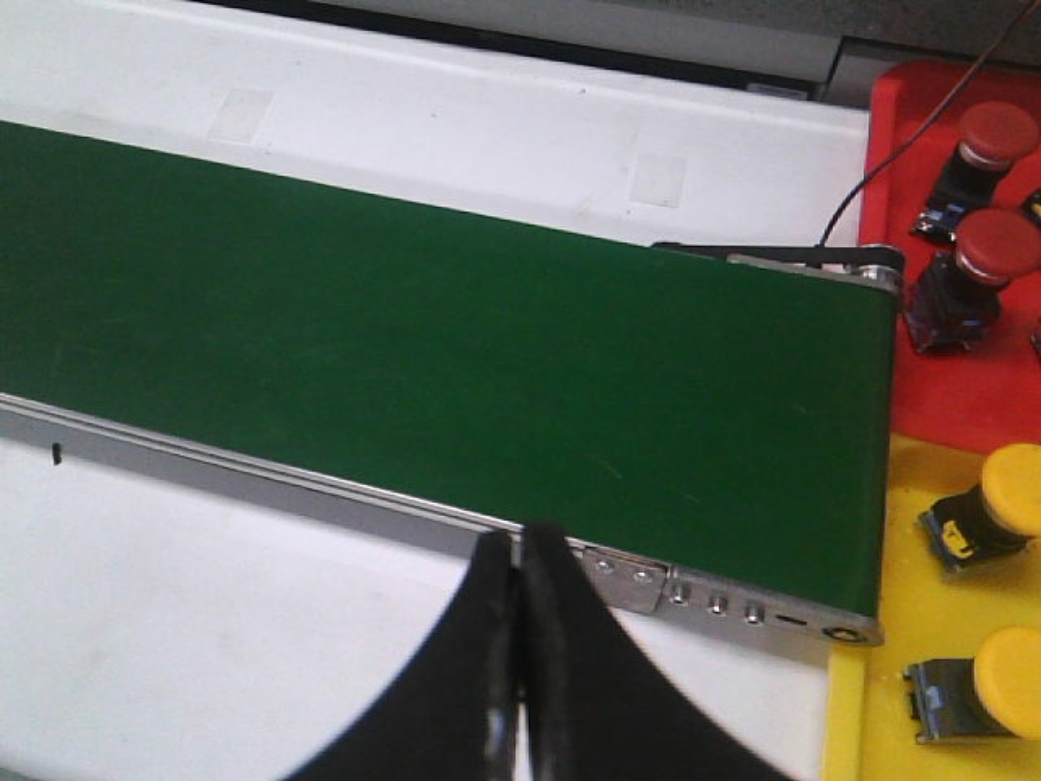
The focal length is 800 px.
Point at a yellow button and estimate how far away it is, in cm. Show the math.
Pixel: (1006, 671)
Endpoints: (1007, 627), (1007, 728)
Size in pixels = 728 - 627 = 101 px
Physical size ≈ 3.3 cm
Distance = focal length * physical size / size in pixels = 800 * 3.3 / 101 = 26.1 cm
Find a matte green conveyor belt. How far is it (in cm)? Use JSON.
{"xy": [680, 407], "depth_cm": 34.1}
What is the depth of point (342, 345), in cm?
36.3
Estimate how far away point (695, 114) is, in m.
0.519
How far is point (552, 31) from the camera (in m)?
0.540
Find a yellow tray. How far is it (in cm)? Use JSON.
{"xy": [934, 617], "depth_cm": 35.9}
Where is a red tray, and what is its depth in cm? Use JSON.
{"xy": [973, 399], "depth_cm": 40.9}
